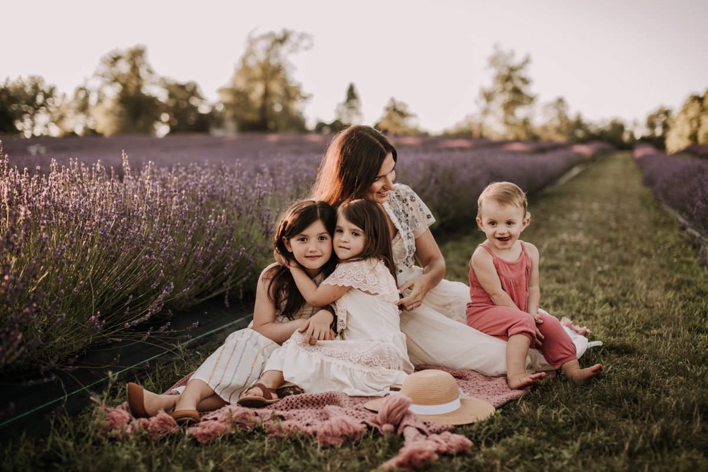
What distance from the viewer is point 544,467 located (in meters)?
1.58

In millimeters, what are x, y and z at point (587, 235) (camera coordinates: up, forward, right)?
(4, 6473, 3197)

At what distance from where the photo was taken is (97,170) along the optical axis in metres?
2.74

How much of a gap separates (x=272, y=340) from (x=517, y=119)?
38958 mm

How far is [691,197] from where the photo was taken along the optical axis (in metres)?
5.47

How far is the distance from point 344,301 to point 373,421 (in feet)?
2.09

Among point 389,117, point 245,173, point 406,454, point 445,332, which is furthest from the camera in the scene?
point 389,117

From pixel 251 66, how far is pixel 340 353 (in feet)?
124

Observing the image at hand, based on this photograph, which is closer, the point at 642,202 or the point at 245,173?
the point at 245,173

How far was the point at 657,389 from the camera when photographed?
2049mm

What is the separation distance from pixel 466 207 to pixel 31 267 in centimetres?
557

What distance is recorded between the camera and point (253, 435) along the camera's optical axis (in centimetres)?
180

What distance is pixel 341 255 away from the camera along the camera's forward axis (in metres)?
2.31

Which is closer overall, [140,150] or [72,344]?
[72,344]

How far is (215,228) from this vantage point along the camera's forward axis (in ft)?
9.61

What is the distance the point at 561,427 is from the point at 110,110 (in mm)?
38941

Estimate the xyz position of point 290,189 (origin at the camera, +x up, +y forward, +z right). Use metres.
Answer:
(0.39, 3.97, -0.53)

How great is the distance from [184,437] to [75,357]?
0.53 metres

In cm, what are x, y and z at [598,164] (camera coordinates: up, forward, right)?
(400, 2661, 1377)

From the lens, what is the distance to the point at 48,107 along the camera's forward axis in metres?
8.59

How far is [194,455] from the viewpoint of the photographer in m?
1.65

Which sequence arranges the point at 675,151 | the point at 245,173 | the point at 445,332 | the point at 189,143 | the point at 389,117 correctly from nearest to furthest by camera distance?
1. the point at 445,332
2. the point at 245,173
3. the point at 675,151
4. the point at 189,143
5. the point at 389,117

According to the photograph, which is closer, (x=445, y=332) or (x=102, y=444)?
(x=102, y=444)
